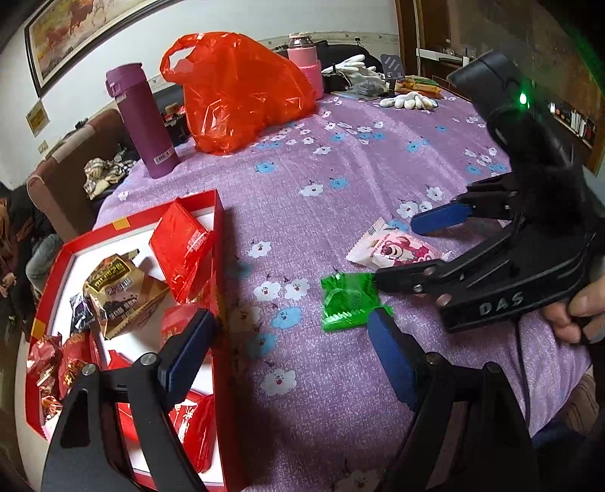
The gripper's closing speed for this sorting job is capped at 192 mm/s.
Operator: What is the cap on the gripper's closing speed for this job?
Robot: The gripper's closing speed is capped at 192 mm/s.
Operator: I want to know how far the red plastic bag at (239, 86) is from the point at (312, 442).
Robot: roughly 0.435 metres
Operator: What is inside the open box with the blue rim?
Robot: The rim is red; it holds wrapped packets.
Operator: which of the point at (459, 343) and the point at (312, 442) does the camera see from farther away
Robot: The point at (459, 343) is more distant.
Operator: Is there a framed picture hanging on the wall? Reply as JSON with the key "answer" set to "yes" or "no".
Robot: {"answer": "yes"}
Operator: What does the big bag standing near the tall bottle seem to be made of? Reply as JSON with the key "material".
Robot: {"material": "plastic"}
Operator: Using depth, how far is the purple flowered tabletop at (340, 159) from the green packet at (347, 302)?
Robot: Estimated: 0.213 metres.
